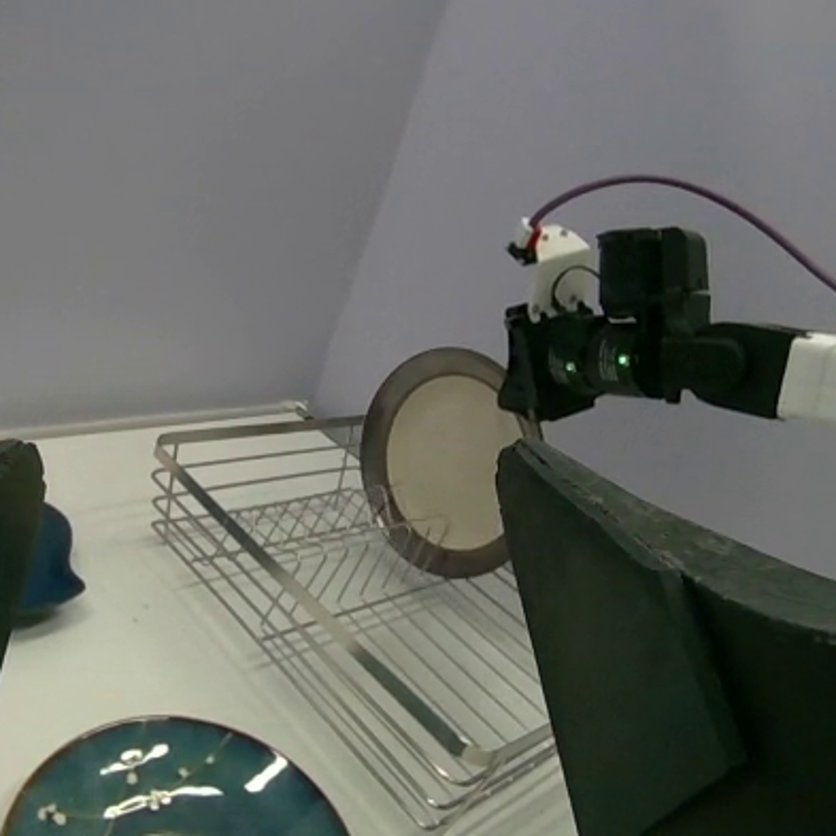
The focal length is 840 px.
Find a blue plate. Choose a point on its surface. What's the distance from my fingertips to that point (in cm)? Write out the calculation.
Where the fingertips would meet: at (269, 451), depth ~ 14.9 cm
Blue plate: at (147, 786), depth ~ 52.4 cm
Ahead = object depth - fingertip depth = 52.4 - 14.9 = 37.5 cm
Right of the fingertips ~ -9.2 cm
Down from the fingertips ~ 25.3 cm
Total distance = sqrt(ahead**2 + right**2 + down**2) = sqrt(37.5**2 + (-9.2)**2 + 25.3**2) = 46.2 cm
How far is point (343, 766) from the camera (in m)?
0.605
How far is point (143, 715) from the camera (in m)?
0.593
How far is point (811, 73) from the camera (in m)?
0.759
